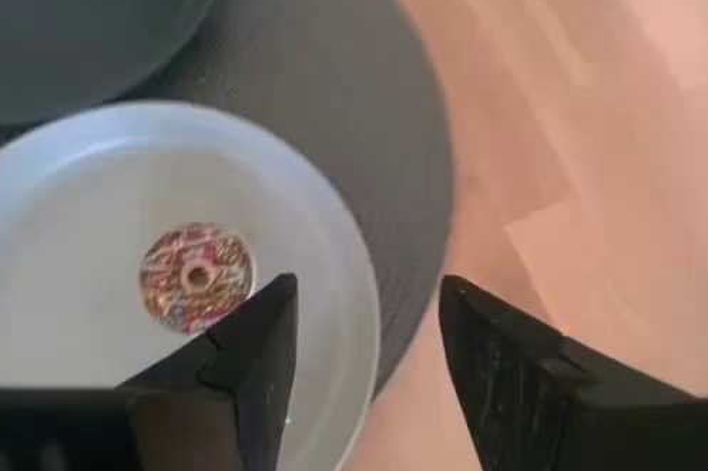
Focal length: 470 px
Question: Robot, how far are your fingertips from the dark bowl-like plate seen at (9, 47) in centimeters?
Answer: 24.1

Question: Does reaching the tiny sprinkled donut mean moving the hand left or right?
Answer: left

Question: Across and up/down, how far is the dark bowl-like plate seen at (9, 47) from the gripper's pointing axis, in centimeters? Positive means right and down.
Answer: (-17.4, -5.9)

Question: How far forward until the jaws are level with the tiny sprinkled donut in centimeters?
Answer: 8.1

